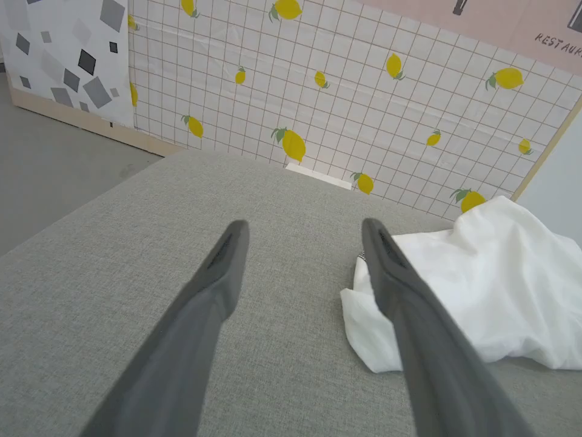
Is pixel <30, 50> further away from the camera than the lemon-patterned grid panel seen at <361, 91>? Yep.
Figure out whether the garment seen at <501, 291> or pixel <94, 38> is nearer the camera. It's the garment seen at <501, 291>.
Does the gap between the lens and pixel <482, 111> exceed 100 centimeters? Nope.
